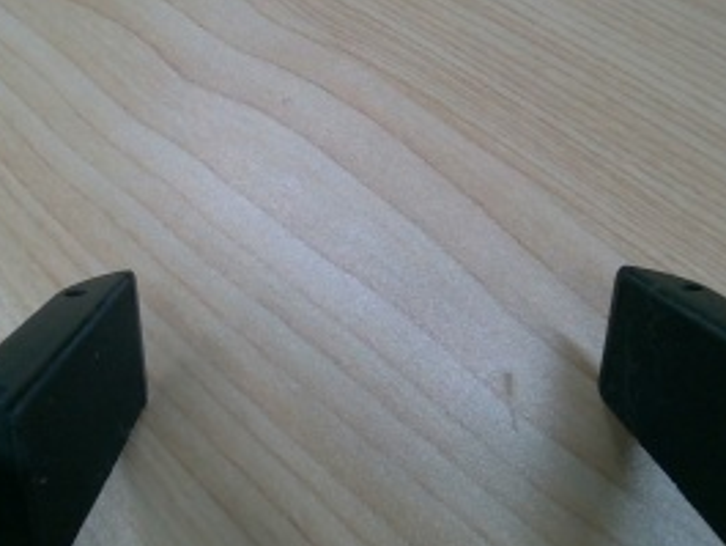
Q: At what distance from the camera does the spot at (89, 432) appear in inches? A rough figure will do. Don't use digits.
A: three inches
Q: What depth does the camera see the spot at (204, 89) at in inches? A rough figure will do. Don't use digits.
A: five inches
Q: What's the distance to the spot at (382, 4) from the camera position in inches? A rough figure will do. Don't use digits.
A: six inches
